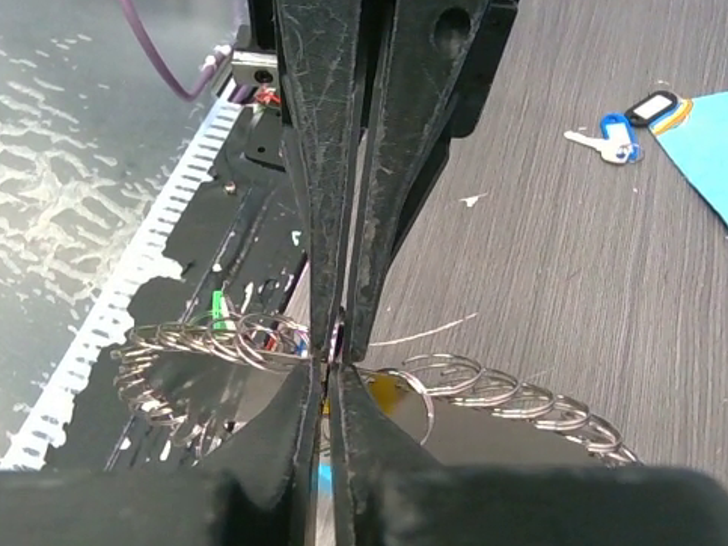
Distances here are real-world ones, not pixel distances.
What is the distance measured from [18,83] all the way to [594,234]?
505 millimetres

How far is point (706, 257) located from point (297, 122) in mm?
403

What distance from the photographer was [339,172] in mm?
136

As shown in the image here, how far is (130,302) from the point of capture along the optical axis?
1.354 feet

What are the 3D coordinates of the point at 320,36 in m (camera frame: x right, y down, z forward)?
(-0.009, -0.050, 0.127)

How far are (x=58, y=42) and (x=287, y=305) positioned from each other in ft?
1.17

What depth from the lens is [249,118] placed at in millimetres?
498

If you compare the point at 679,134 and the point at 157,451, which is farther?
the point at 679,134

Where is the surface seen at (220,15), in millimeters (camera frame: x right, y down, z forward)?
(-137, -244, 568)

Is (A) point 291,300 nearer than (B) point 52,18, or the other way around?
(A) point 291,300

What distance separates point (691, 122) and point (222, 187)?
38.3cm

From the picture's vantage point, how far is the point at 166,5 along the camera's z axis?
0.58m

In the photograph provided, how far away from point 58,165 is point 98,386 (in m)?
0.20

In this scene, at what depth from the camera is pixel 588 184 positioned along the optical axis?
0.47 metres

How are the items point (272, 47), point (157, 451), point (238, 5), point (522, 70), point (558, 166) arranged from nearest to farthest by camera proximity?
point (272, 47), point (157, 451), point (558, 166), point (522, 70), point (238, 5)

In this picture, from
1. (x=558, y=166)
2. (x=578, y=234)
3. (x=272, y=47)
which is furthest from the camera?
(x=558, y=166)

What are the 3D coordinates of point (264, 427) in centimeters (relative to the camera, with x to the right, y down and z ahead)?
(-1.7, 2.6, 9.7)

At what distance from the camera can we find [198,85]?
51.5cm

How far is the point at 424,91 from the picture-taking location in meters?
0.13

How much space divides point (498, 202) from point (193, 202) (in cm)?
23.5

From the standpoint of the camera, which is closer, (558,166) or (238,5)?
(558,166)

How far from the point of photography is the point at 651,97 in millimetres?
512

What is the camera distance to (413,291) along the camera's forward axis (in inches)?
16.67
